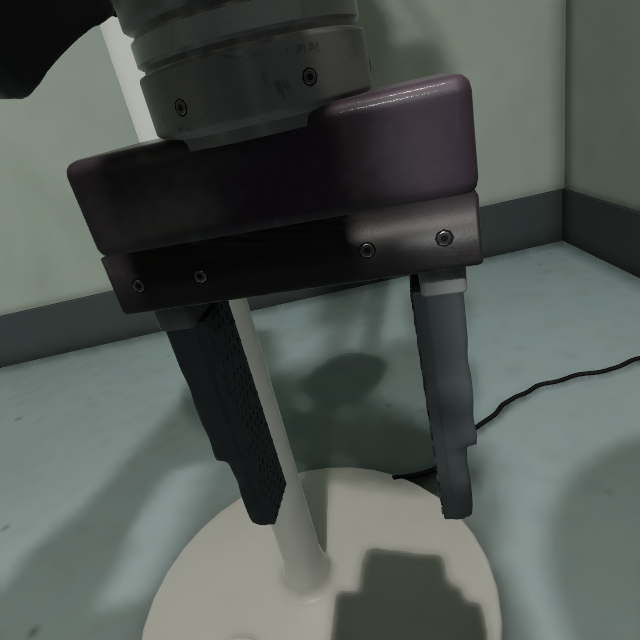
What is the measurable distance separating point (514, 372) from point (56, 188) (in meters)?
0.932

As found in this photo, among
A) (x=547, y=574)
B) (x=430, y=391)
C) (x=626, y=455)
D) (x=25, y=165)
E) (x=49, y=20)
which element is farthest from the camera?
(x=25, y=165)

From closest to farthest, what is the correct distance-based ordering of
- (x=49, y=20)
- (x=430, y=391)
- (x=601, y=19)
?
1. (x=49, y=20)
2. (x=430, y=391)
3. (x=601, y=19)

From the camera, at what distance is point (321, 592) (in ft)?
1.384

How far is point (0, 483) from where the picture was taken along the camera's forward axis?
2.395ft

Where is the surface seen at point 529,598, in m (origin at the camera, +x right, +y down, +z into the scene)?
(0.181, 0.240, 0.422)

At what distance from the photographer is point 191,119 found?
0.119 m

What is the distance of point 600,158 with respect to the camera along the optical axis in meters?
0.941

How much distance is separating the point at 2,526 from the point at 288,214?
0.720m

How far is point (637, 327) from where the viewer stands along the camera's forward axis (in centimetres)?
75.6

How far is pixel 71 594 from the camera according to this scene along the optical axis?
0.524 meters

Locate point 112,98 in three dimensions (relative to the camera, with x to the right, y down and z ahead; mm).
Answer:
(-398, -424, 937)

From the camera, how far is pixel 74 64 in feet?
2.982

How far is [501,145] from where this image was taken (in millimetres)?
1039

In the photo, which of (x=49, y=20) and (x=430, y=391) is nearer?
(x=49, y=20)

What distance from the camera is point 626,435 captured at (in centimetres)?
56.5

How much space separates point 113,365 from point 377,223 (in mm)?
1004

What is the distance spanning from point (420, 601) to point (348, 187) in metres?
0.401

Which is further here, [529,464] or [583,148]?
[583,148]

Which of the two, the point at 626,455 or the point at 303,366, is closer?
the point at 626,455

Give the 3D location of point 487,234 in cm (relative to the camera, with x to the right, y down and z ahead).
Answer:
(38.0, -19.4, 110.9)

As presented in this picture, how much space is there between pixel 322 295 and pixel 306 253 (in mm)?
995

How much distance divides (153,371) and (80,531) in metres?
0.389
